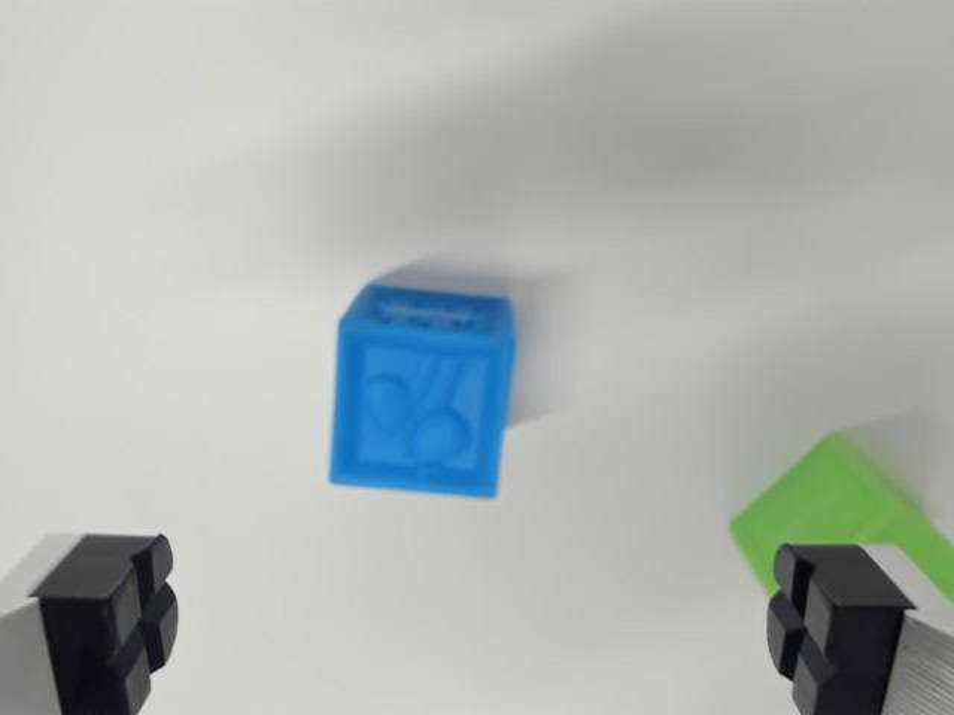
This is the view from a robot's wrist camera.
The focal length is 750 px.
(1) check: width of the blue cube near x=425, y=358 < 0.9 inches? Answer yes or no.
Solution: No
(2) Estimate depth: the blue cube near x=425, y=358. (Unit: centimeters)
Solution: 22.8
